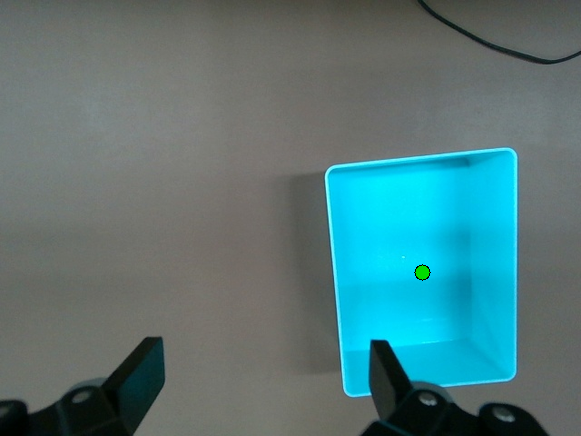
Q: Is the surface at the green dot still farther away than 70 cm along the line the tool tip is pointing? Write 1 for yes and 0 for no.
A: 0
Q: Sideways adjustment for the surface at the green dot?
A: Right 21.7 cm
